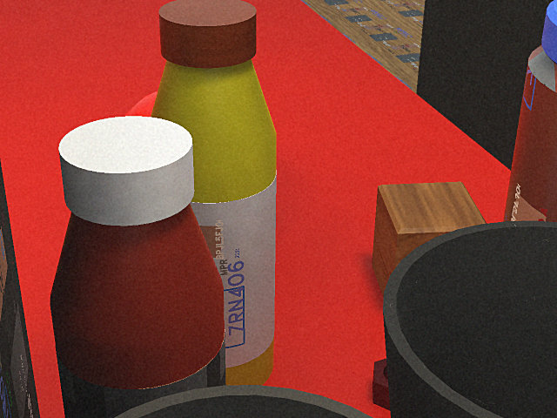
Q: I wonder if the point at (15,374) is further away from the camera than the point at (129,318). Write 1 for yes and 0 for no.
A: 1
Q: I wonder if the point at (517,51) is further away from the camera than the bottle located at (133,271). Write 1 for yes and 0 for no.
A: 1
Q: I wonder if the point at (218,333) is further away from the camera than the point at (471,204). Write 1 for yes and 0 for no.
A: 0
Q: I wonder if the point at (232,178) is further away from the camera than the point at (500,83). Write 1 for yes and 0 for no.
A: 0
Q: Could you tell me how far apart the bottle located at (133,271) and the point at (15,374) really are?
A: 6.8cm
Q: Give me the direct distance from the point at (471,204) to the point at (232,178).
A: 12.6cm
